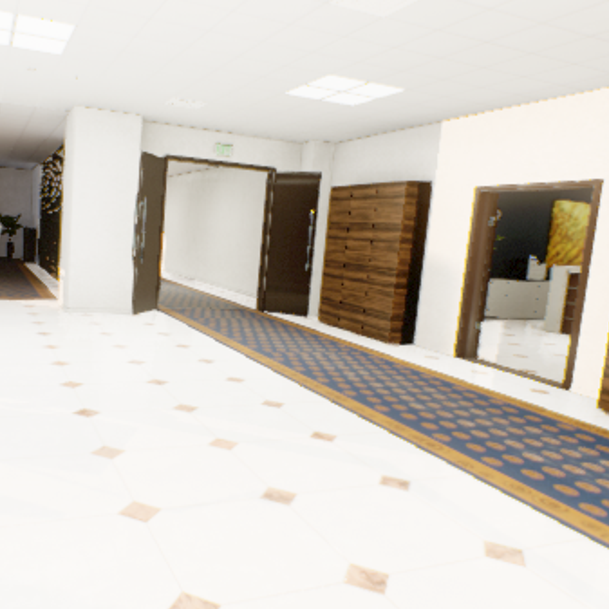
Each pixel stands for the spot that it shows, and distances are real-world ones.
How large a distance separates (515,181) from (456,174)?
3.03 ft

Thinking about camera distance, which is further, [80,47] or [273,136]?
[273,136]

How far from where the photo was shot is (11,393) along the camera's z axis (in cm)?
415

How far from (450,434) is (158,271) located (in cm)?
609

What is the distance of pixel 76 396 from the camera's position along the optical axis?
4262 mm

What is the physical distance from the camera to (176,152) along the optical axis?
9138 mm

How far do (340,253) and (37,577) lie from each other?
297 inches

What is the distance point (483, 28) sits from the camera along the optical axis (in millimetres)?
4638

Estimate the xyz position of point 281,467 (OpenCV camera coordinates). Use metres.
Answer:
(-0.17, 0.96, 3.44)

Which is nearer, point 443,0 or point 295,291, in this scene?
point 443,0

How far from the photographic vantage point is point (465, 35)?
4797mm

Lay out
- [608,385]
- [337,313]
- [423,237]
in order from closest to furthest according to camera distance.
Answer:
1. [608,385]
2. [423,237]
3. [337,313]

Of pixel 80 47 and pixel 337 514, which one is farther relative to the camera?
pixel 80 47

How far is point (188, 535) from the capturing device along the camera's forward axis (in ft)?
8.27

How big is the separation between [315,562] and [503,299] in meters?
10.9

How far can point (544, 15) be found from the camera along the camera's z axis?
173 inches

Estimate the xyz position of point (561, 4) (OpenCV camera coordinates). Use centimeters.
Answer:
(164, -199, 419)

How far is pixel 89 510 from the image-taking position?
2596mm

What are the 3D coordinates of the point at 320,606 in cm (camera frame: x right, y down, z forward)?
(4, 112, 219)

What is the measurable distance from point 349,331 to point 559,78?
434 centimetres

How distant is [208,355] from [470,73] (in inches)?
150

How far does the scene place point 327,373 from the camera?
19.7 feet

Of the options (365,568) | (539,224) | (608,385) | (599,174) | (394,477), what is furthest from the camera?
(539,224)
